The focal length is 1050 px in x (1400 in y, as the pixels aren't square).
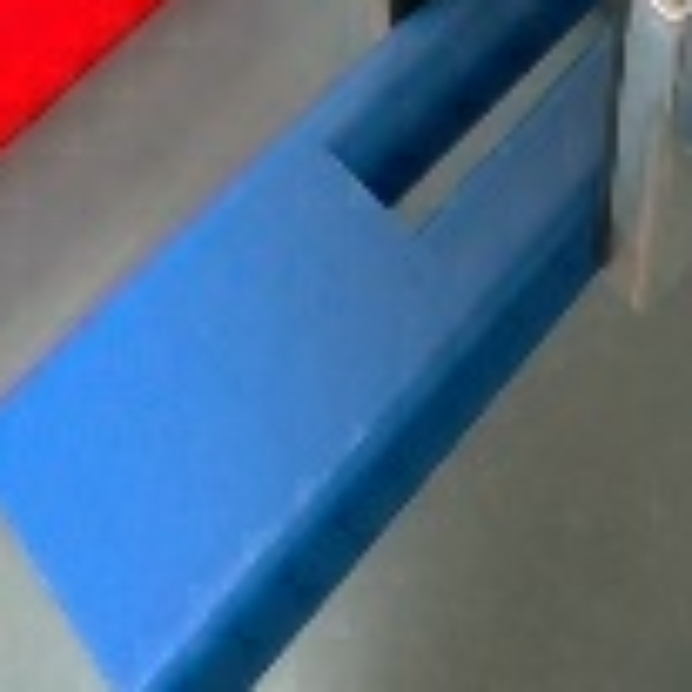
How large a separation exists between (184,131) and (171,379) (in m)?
0.165

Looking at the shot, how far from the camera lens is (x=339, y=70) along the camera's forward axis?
11.22 inches

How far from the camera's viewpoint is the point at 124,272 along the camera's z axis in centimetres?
26.0

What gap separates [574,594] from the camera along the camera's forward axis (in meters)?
0.215

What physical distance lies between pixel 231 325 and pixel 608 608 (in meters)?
0.120

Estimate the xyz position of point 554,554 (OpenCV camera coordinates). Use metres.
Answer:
(0.044, 0.033, 0.219)

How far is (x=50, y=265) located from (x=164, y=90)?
0.049 m

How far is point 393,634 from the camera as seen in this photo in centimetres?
21.5

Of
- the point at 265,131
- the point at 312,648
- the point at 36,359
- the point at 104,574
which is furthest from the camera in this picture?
the point at 265,131

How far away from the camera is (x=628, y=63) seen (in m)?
0.109

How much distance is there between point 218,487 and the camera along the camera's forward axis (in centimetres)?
11.5

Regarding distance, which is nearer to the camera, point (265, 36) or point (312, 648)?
point (312, 648)

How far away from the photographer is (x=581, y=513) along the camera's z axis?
222 millimetres

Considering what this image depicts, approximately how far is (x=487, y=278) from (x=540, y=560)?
0.107 meters

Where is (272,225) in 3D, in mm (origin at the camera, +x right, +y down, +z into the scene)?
(-9, -11, 129)

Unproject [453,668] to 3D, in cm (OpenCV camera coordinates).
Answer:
(2.2, 4.9, 21.1)

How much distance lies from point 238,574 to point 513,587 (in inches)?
4.63

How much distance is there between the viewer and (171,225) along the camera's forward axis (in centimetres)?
26.5

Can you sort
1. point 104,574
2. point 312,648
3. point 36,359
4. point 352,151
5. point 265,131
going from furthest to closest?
point 265,131, point 36,359, point 312,648, point 352,151, point 104,574

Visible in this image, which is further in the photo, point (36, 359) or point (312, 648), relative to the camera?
point (36, 359)

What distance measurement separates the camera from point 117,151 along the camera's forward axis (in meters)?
0.278

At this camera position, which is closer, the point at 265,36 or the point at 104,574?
the point at 104,574
